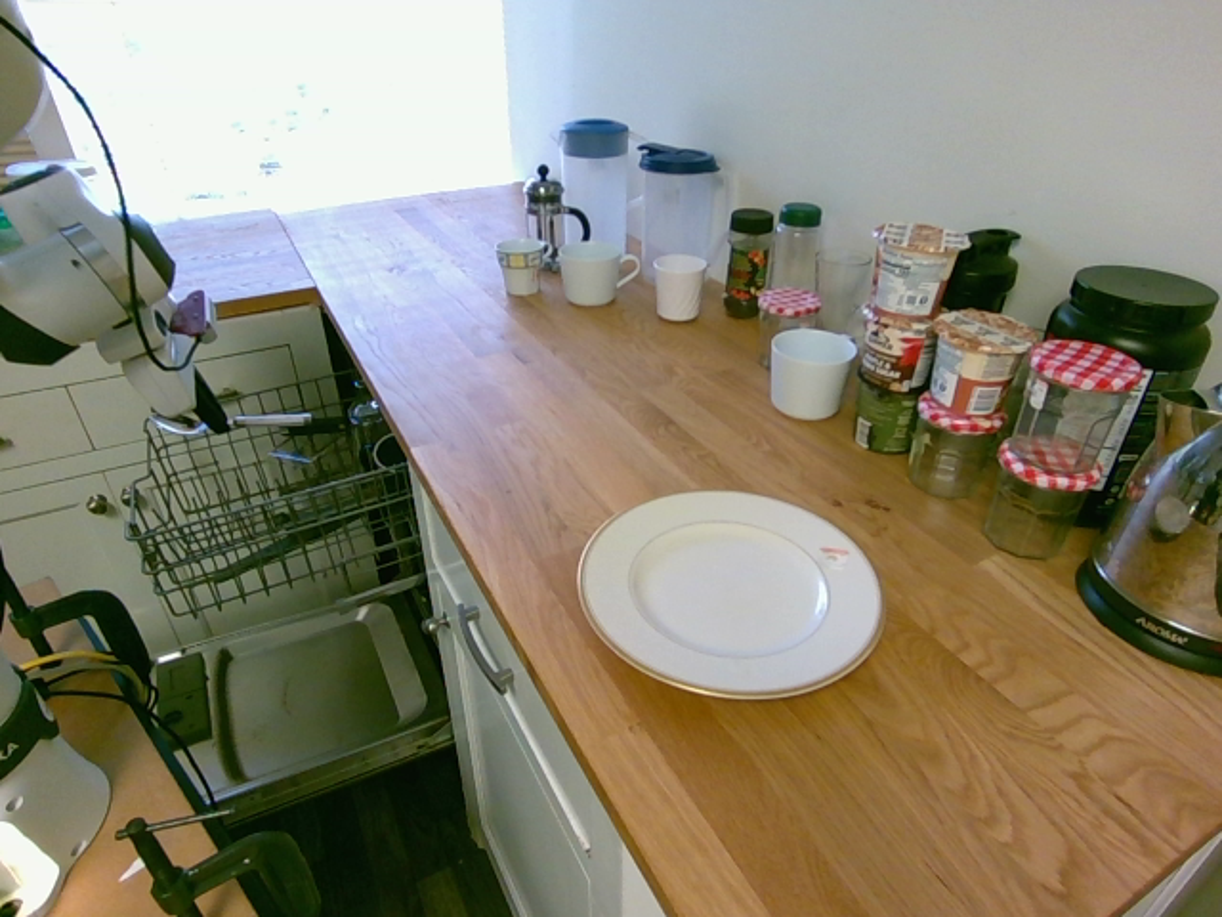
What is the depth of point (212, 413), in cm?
96.2
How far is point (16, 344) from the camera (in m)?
0.68
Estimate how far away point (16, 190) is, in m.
0.71
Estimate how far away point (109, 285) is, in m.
0.71
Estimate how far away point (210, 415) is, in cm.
96.3
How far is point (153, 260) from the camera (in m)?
0.74
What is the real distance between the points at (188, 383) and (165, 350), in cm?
5.9
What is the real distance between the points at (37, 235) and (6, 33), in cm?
26.0
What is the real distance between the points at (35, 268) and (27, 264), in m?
0.008
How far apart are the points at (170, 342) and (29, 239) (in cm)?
17.1
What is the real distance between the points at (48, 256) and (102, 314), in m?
0.06
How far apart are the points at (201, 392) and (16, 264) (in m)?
0.27
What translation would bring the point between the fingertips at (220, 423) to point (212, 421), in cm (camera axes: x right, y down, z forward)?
-0.1, -0.2, -1.8
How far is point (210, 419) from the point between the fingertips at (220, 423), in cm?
2.2
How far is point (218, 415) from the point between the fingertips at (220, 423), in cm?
2.4
